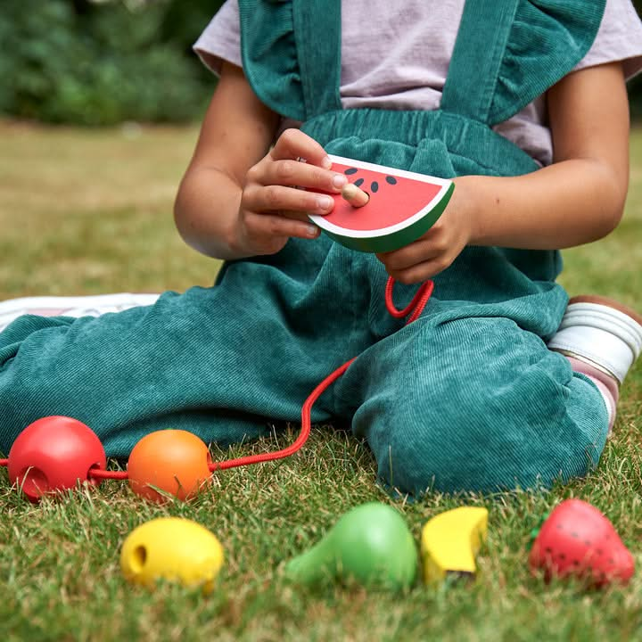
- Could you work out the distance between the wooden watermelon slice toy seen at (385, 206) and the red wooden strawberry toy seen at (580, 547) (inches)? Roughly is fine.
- approx. 9 inches
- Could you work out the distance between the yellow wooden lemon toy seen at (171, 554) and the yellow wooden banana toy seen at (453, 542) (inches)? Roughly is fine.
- approx. 6 inches
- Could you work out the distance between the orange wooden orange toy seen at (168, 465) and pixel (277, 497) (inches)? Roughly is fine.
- approx. 3 inches
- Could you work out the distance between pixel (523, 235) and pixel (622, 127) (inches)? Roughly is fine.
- approx. 5 inches
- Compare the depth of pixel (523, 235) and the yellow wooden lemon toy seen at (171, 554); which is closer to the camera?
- the yellow wooden lemon toy seen at (171, 554)
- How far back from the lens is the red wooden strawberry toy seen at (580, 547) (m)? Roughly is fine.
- approx. 0.70 meters
